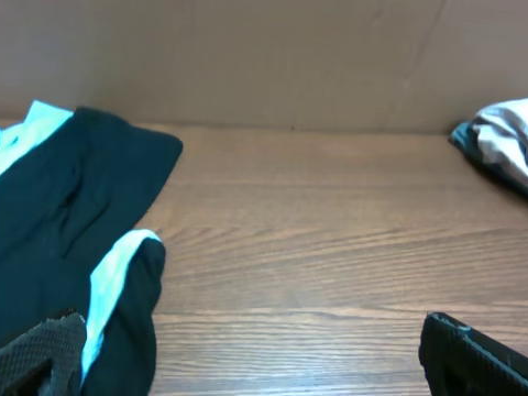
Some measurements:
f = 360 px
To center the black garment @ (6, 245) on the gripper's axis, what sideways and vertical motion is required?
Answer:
left by 0.259 metres, then down by 0.136 metres
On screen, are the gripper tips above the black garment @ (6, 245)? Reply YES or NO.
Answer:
NO
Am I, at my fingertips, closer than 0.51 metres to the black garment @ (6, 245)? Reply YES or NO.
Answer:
YES
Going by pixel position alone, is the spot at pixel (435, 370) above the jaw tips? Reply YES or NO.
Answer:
NO
